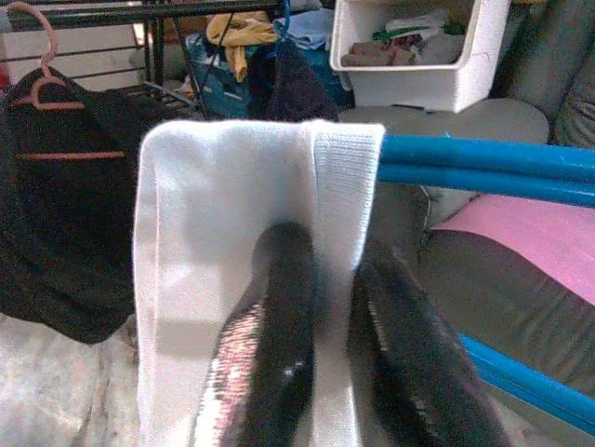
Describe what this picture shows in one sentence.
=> A dark gripper reaches toward a white piece of fabric hanging on blue bars, in a cluttered room with a black garment on a hanger, a grey sofa and a white bin of clothes.
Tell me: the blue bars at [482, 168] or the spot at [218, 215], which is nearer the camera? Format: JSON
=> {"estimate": "blue bars"}
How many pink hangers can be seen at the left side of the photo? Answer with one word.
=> One
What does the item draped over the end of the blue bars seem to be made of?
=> It seems to be made of a soft knitted fabric.
